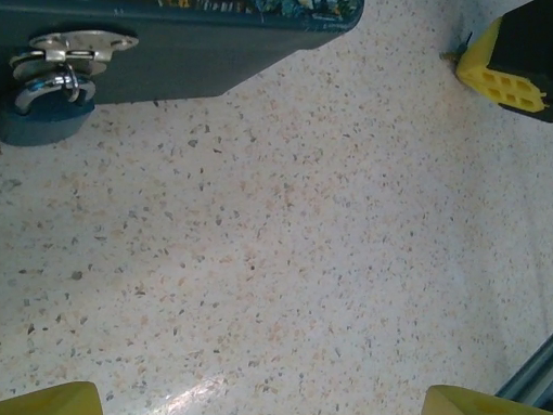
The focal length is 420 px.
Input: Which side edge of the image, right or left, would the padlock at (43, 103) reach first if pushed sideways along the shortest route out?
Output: left
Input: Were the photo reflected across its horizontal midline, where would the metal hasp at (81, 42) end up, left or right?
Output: left
